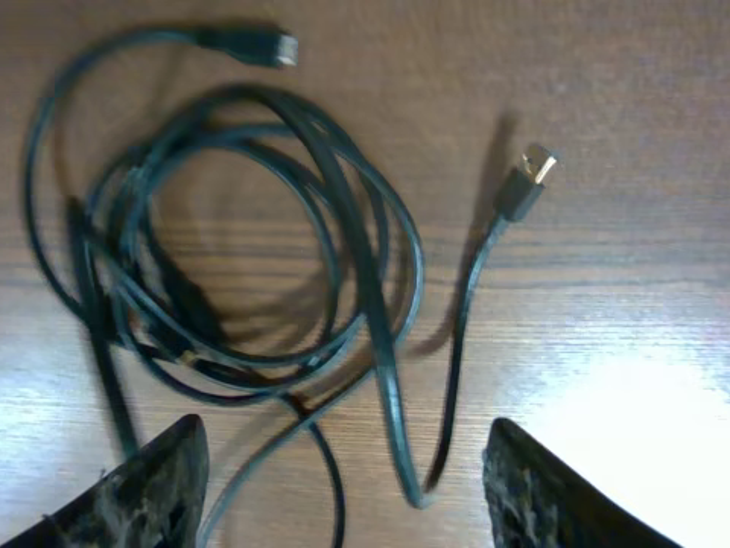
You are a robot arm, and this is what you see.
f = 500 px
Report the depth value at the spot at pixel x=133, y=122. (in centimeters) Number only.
23.3

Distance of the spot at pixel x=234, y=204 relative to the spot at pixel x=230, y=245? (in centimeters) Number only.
2.1

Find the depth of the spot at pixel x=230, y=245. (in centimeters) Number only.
24.4

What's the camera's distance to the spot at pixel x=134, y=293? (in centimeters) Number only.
23.9

